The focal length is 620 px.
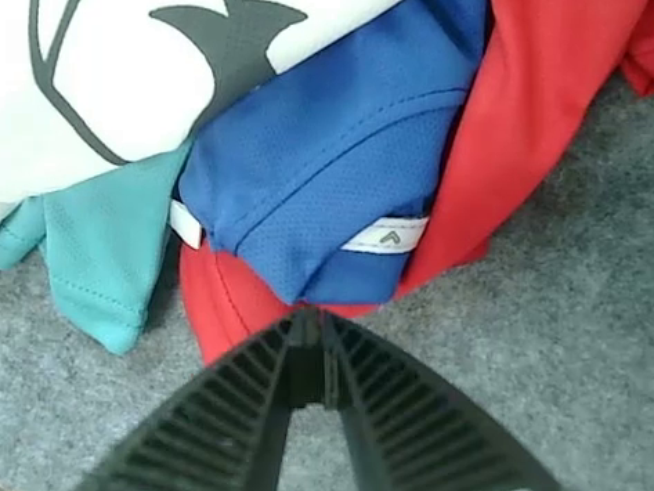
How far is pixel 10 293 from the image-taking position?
22.8 centimetres

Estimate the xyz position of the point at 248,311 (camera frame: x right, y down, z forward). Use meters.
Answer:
(-0.023, 0.019, 0.185)

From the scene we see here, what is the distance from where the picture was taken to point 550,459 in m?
0.195

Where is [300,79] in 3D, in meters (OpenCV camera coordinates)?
(-0.007, -0.042, 0.156)

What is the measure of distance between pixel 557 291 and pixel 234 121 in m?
0.108

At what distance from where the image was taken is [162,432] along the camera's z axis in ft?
0.305

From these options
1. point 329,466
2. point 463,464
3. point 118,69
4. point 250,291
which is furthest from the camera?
point 329,466

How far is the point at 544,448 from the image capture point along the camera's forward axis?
0.195 meters

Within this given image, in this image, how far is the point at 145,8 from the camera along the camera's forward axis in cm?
14.1

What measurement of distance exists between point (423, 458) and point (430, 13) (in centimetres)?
10.9

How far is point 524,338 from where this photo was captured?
19.2 centimetres

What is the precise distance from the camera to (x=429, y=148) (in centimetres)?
15.8

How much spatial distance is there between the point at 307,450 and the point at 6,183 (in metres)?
0.126

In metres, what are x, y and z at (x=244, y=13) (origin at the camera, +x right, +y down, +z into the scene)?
(-0.019, -0.053, 0.142)

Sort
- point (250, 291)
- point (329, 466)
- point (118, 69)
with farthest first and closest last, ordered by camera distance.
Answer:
point (329, 466), point (250, 291), point (118, 69)

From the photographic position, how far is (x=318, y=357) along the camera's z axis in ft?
0.379

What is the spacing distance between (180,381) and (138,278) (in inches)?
1.59

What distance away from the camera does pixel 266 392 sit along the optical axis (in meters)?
0.102

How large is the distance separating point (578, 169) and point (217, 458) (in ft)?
0.461

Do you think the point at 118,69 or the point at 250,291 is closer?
the point at 118,69

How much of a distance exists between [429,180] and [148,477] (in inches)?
4.01

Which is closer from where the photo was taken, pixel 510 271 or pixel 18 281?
pixel 510 271

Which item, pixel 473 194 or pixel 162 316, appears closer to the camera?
pixel 473 194
